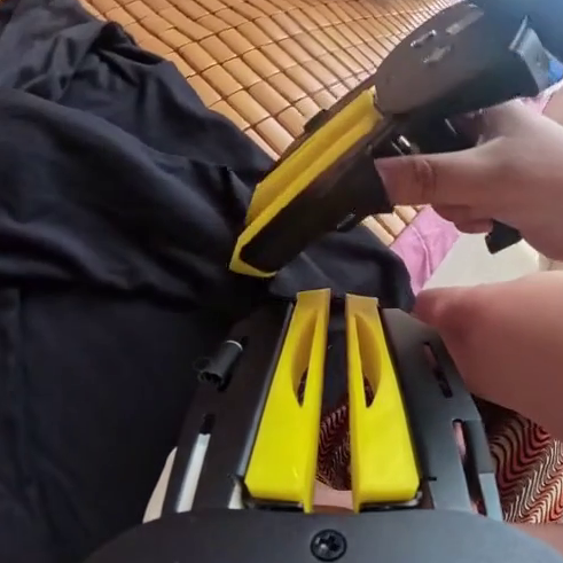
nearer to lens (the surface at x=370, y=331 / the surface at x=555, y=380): The surface at x=370, y=331.
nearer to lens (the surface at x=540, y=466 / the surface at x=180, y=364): The surface at x=180, y=364.
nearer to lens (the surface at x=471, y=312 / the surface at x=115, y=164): The surface at x=115, y=164.
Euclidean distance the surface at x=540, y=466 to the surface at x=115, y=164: 0.552 m.
